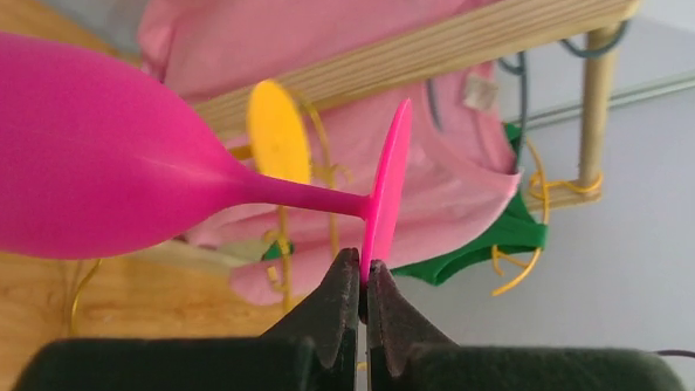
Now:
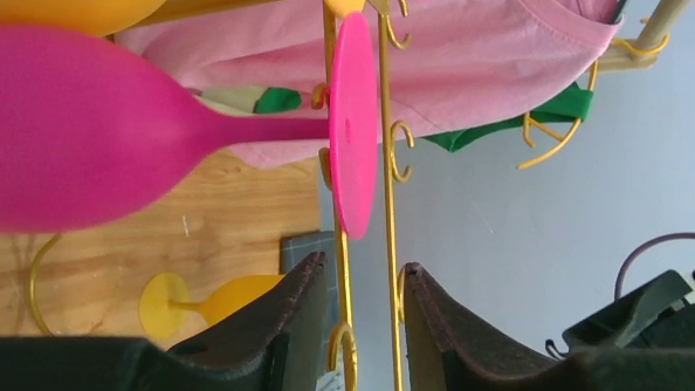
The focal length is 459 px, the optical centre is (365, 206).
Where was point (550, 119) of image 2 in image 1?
[515, 251]
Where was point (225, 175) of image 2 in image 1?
[234, 318]
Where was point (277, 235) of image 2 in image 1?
hidden
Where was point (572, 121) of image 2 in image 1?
[533, 250]
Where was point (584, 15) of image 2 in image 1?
[493, 170]
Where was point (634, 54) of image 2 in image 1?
[579, 191]
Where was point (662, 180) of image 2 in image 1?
[637, 299]
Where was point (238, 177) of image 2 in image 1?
[246, 320]
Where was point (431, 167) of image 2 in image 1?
[425, 304]
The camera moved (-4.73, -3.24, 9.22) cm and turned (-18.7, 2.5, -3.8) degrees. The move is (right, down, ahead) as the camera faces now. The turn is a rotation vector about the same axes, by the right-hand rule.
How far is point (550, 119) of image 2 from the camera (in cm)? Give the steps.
Same point in image 1: (515, 251)
Lens distortion: small
Corrected for the turn = (515, 251) rotated by (18.7, -2.5, 3.8) degrees = (497, 109)
Disparity in x = 497 − 550 = -53 px
Pixels from centre = 497 − 365 = 132 px
Depth = (focal length × move right − pixels from centre × move ahead) ÷ disparity = (459 × (-4.73) − 132 × 9.22) ÷ (-53) = (-2171.07 − 1217.04) ÷ (-53) = -3388.11 ÷ (-53) = 63.9 cm
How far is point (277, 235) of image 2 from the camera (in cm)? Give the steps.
Same point in image 1: hidden, so can't triangulate
Depth by eye ≈ 75.9 cm
